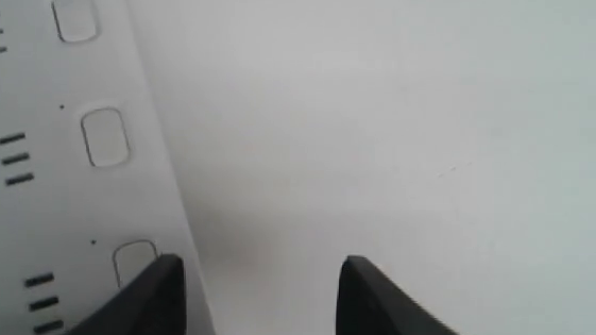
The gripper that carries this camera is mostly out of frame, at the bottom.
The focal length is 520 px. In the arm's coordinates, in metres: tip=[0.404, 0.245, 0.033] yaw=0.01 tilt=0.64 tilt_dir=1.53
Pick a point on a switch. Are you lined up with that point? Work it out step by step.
Switch: pixel (72, 6)
Where the gripper would land if lowered straight down: (250, 319)
Gap right in the image ≈ -0.057 m
Gap up in the image ≈ 0.091 m
Image right, in the arm's axes = (cos(yaw), sin(yaw)) = (cos(0.01), sin(0.01)) = (1.000, 0.010)
Image up, in the arm's axes = (-sin(yaw), cos(yaw)) = (-0.010, 1.000)
Move = gap right × image right + gap up × image up = -0.057 × (1.000, 0.010) + 0.091 × (-0.010, 1.000) = (-0.058, 0.090) m
Target = tip + move = (0.404, 0.245) + (-0.058, 0.090) = (0.346, 0.335) m
Length of the move = √((-0.058)² + 0.090²) = 0.107 m
Lined up (within 0.02 m)? 0.107 ≥ 0.02, so no
